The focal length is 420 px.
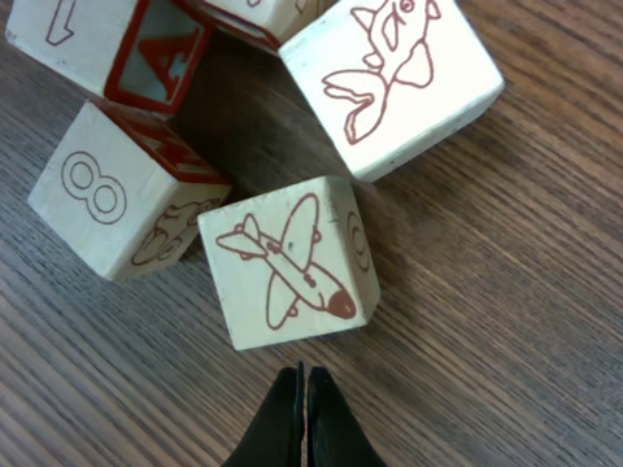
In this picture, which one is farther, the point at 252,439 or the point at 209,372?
the point at 209,372

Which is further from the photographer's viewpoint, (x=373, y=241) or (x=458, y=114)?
(x=373, y=241)

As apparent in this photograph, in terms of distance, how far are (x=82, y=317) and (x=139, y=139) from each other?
0.240ft

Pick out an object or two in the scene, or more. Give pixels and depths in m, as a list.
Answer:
- line-drawn animal cube (393, 78): 0.075 m
- airplane cube (290, 263): 0.083 m

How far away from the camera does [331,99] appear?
0.255 ft

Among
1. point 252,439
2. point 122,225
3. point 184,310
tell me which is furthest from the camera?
point 184,310

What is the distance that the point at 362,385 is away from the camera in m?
0.114

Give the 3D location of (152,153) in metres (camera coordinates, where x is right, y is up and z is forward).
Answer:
(-0.035, 0.017, 0.091)

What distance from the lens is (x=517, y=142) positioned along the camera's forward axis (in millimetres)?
99

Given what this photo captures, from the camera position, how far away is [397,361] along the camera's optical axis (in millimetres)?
111

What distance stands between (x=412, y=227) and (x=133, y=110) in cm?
7.6

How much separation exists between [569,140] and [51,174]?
0.389 feet

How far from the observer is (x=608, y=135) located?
0.094m

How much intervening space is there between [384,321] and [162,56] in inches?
3.40

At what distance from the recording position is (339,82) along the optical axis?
0.077 m

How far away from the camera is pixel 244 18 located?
0.080 m

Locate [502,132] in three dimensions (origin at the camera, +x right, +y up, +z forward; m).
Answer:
(0.045, 0.024, 0.099)

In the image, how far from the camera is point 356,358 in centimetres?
11.3
